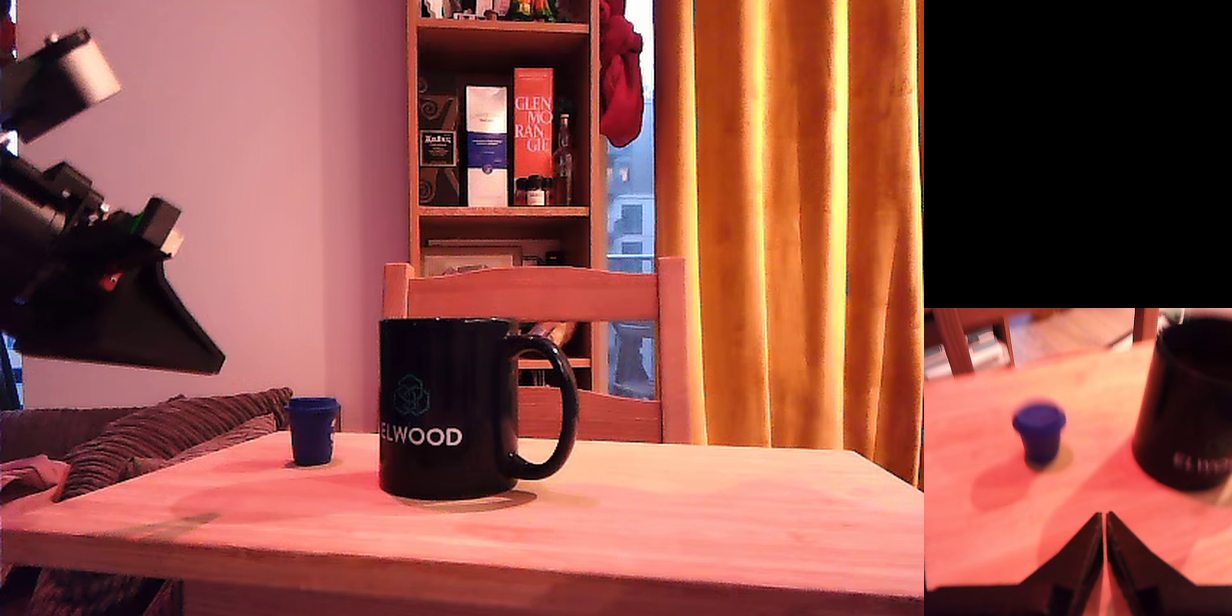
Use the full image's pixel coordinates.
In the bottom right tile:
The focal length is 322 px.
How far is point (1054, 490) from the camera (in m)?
0.230
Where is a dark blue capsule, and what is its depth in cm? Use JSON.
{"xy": [1039, 430], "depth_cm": 21.0}
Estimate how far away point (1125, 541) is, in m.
0.100
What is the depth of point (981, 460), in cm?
24.3
